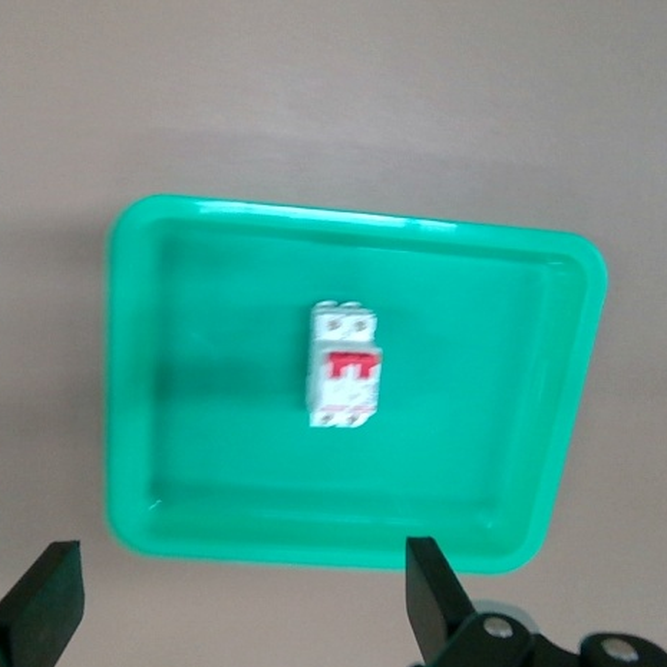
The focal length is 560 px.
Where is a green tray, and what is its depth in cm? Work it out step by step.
Pixel: (221, 472)
Endpoints: (107, 370), (575, 408)
Size in the image = √((575 - 107)² + (408 - 370)²) = 470 px
Real size ≈ 32.4 cm
Distance = focal length × real size / size in the image = 560 × 32.4 / 470 = 38.6 cm
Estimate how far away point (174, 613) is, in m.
0.46
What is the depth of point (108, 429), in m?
0.39
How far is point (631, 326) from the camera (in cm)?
40.2
